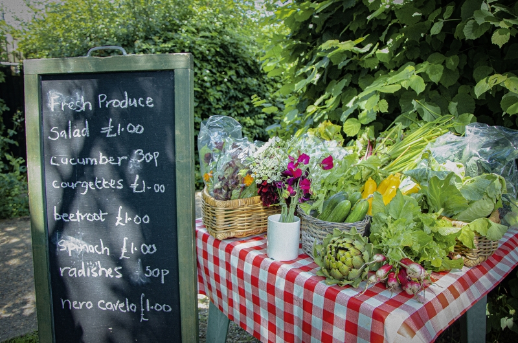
### How much distance separates the camera from the clear plastic bag @ (226, 159), in feet?
roughly 5.2 feet

### If I'm looking through this camera, how far away is the leafy green @ (412, 233), in feet?
roughly 4.1 feet

### how far is the leafy green @ (412, 233) from the wicker basket @ (235, 216) in real life
Measure in feet.
roughly 1.8 feet

### Could you estimate how far the bunch of radish @ (400, 275) is from the camera, in feet?
roughly 3.9 feet

